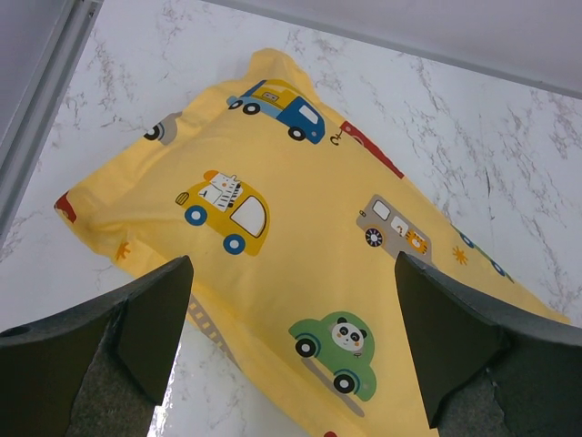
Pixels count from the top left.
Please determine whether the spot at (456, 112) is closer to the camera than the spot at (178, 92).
no

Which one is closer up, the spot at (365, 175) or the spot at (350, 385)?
spot at (350, 385)

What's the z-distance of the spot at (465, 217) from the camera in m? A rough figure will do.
0.50

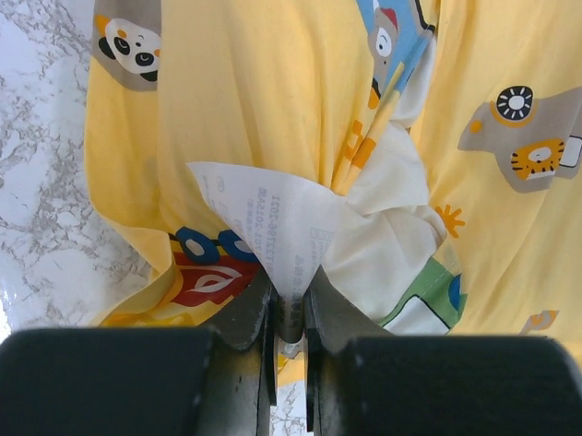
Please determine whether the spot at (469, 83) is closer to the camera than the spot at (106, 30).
no

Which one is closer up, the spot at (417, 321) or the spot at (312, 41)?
spot at (312, 41)

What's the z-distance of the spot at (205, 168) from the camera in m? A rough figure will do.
0.11

